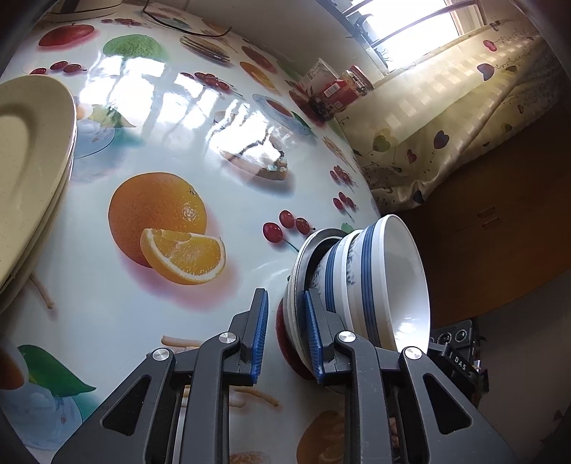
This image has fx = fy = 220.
Locate a draped curtain and estimate the distance from the camera (cm). It may not be in the frame, in which case answer "null".

(446, 107), 40.3 centimetres

What distance separates the red-labelled jar located at (343, 91) from the camera? Use a full sentence. It may not be in the frame, in which case answer "null".

The estimated depth of the red-labelled jar located at (343, 91) from the camera is 34.3 centimetres.

Report the depth value at the fruit-print tablecloth located at (161, 285). Use a full sentence. It may not be in the frame, in which case answer "null".

Measured from the camera, the fruit-print tablecloth located at (161, 285) is 10.4 centimetres away.

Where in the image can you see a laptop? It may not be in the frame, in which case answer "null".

null

